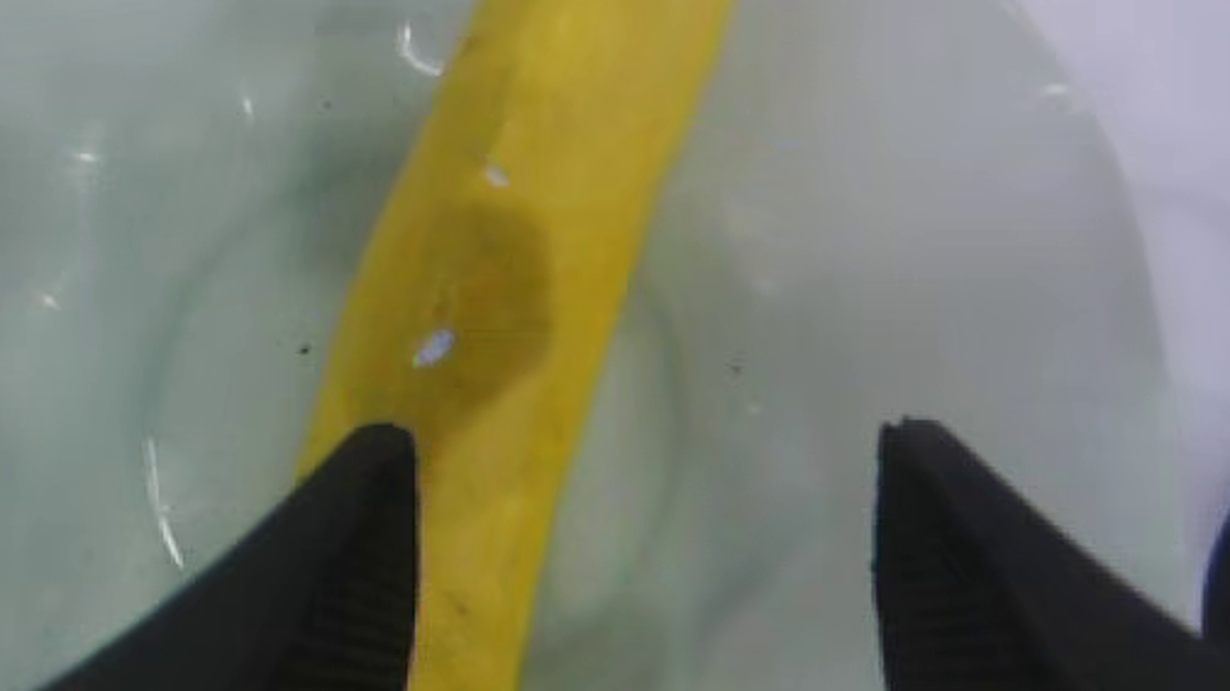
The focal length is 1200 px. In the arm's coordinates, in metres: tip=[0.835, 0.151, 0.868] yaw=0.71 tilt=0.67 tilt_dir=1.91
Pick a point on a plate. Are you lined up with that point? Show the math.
Plate: pixel (69, 186)
Going straight down, the gripper lands at: (551, 506)
Offset right in the picture ≈ -0.070 m
Offset up in the picture ≈ 0.047 m
Picture right, in the arm's axes = (cos(yaw), sin(yaw)) = (cos(0.71), sin(0.71)) = (0.758, 0.652)
Picture up, in the arm's axes = (-sin(yaw), cos(yaw)) = (-0.652, 0.758)
Move = offset right * picture right + offset up * picture up = -0.070 * (0.758, 0.652) + 0.047 * (-0.652, 0.758) = (-0.084, -0.010) m
New position = tip + move = (0.835, 0.151) + (-0.084, -0.010) = (0.751, 0.141) m
Distance to move = sqrt((-0.084)^2 + (-0.010)^2) = 0.085 m
Lined up (within 0.02 m)? 0.085 >= 0.02, so no
